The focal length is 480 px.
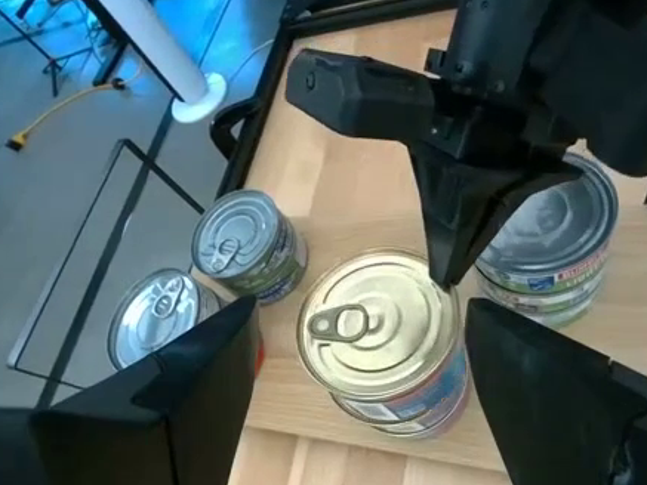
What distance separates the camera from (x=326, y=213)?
1.700ft

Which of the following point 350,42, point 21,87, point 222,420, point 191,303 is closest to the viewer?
point 222,420

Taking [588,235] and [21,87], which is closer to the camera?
[588,235]

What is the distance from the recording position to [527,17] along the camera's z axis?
17.1 cm

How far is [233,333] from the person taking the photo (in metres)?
0.085

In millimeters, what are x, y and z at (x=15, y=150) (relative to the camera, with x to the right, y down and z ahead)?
(-1732, -520, 2644)

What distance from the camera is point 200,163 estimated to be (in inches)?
80.16

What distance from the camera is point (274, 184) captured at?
569 millimetres

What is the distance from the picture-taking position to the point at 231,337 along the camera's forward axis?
83 mm

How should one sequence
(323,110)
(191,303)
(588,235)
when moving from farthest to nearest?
1. (191,303)
2. (588,235)
3. (323,110)

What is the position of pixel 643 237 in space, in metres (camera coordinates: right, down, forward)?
(0.228, -0.004, 0.343)

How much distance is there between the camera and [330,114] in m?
0.160

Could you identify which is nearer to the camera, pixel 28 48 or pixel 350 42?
pixel 350 42

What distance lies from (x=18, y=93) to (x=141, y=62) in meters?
1.001

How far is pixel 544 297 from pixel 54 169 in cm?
261.2

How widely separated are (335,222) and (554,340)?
37.4cm

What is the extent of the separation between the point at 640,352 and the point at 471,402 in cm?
11.1

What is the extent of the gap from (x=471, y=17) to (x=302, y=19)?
561mm

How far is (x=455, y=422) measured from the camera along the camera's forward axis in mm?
326

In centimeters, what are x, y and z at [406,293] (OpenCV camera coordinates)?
(4.3, 2.7, 25.3)

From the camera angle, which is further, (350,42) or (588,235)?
(350,42)

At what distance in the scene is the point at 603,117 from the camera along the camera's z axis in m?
0.156
